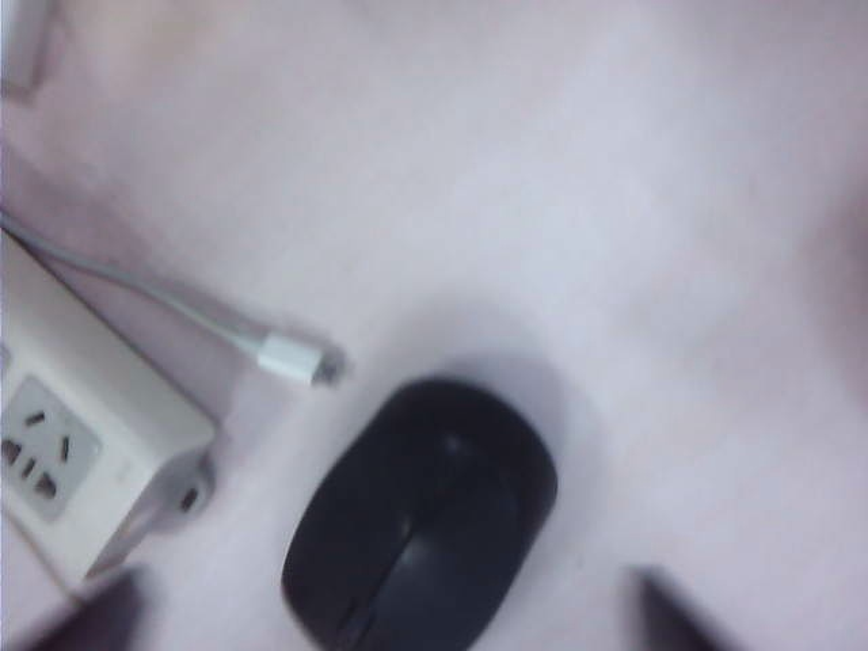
claw tip to the power strip distance (cm)	14.4
hand lateral shift for the black mouse (cm; count right as positive)	+0.3
the black mouse along-axis offset from the jaw tips (cm)	5.3
